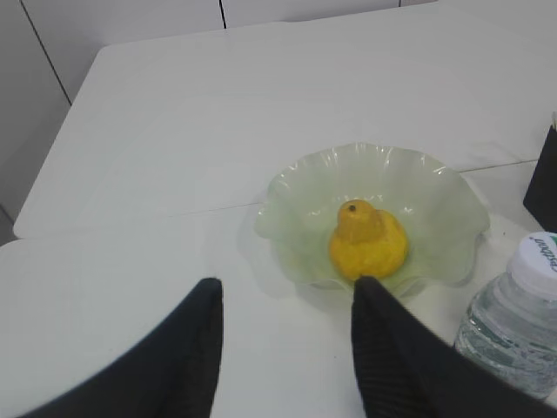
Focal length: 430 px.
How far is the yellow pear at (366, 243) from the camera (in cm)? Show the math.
Real span ~ 6.8 cm
Edge pixels: (333, 233), (406, 256)
Apparent span = sqrt((406 - 333)**2 + (256 - 233)**2) = 77 px
Distance from the camera = focal length * real span / apparent span = 430 * 6.8 / 77 = 38.0 cm
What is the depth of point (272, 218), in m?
0.447
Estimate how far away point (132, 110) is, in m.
0.736
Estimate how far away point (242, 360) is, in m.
0.373
